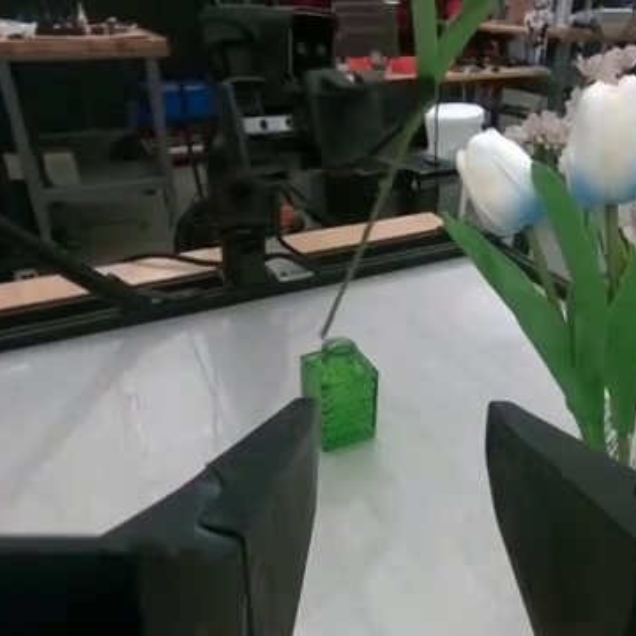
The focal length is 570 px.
Which side of the green vase needs a block so the broad leaf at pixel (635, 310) can't slide sideways into it, right or left, from the camera's view? Format: JSON
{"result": "right"}

Rotate this picture by 180°. Which side is the broad leaf on relative to the green vase, right or left? Format: JSON
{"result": "left"}

Assuming they are the same real size, which would fill more of this camera's frame, the green vase or the flower at pixel (615, 140)? Format: JSON
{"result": "the flower"}

